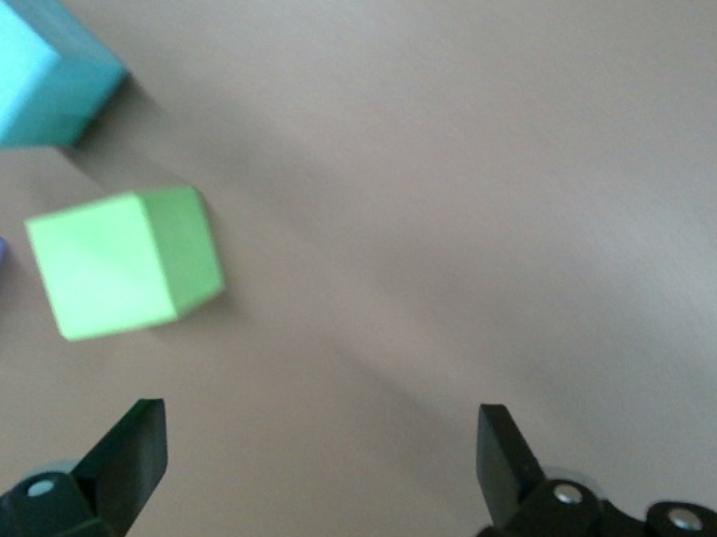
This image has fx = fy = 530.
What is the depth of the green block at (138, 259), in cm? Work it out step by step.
Physical size ≈ 8.2 cm
Edges: (45, 285), (211, 240)
Size in the image = √((211 − 45)² + (285 − 240)²) = 172 px
Distance = focal length × physical size ÷ size in the image = 530 × 8.2 ÷ 172 = 25.3 cm
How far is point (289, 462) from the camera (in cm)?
32.2
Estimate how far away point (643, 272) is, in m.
0.276
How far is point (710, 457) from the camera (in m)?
0.290
